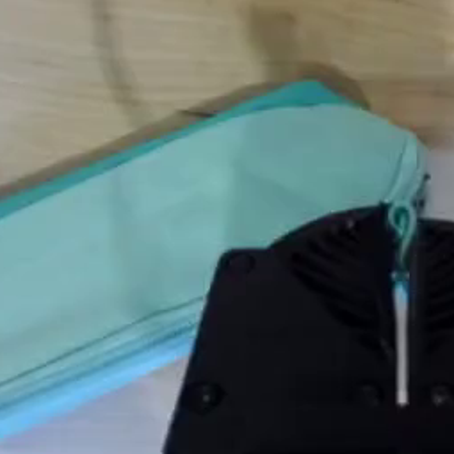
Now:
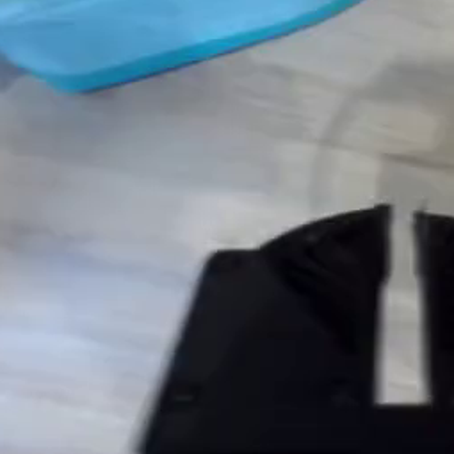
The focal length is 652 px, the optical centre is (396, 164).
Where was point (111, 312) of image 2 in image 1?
out of view
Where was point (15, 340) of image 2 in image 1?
out of view
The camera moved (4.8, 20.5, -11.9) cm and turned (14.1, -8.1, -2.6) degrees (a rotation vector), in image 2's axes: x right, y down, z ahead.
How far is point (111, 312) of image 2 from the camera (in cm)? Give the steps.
Match in image 1: out of view, so can't triangulate
Depth by eye ≈ 43.0 cm
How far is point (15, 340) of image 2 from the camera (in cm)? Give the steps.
Match in image 1: out of view, so can't triangulate
Depth by eye ≈ 43.0 cm
